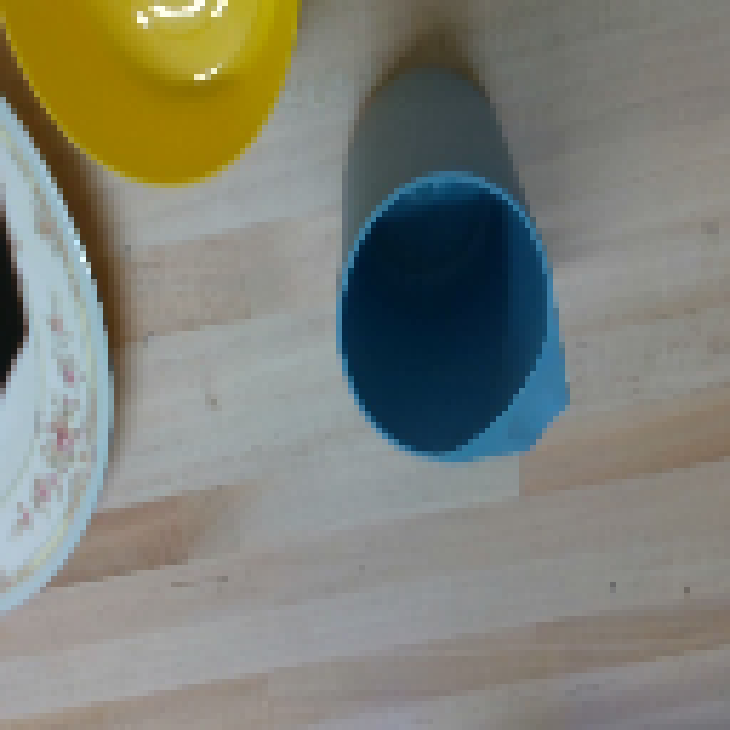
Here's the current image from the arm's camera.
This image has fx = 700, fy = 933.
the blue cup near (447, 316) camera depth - 32.9 cm
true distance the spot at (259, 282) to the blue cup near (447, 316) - 9.7 cm
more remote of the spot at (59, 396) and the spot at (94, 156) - the spot at (59, 396)
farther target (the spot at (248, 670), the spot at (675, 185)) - the spot at (248, 670)
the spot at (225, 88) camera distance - 31.7 cm
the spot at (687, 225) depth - 34.6 cm
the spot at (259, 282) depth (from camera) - 35.5 cm
